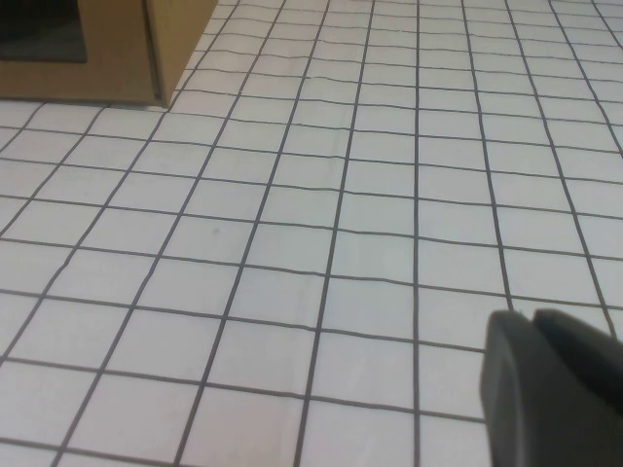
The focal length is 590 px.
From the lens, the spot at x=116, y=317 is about 29.8 centimetres away.
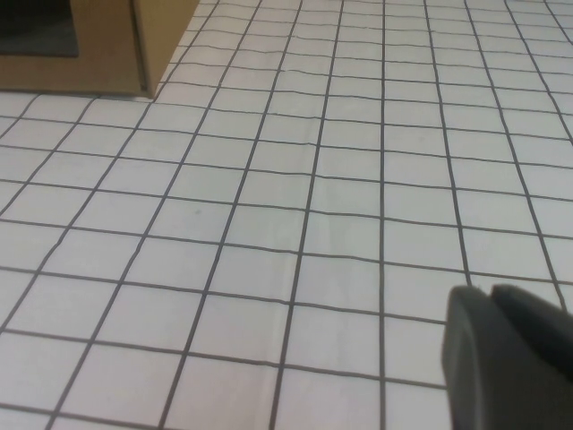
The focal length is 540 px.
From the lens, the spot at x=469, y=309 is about 10.2 centimetres away.
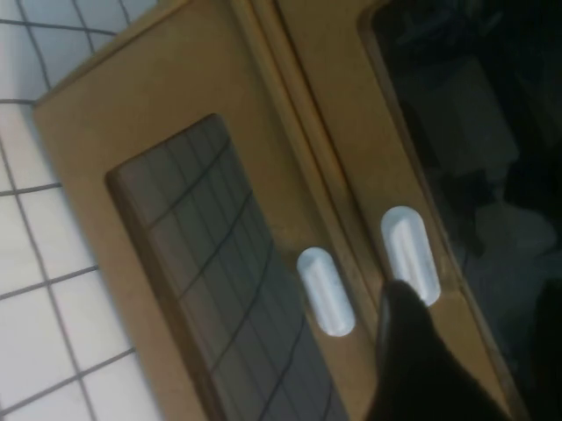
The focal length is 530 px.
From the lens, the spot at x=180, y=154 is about 25.7 centimetres away.
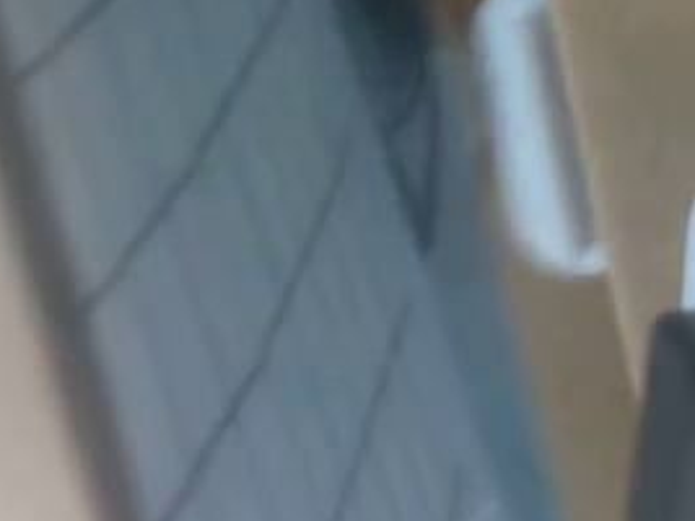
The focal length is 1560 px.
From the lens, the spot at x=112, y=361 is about 25.9 centimetres away.
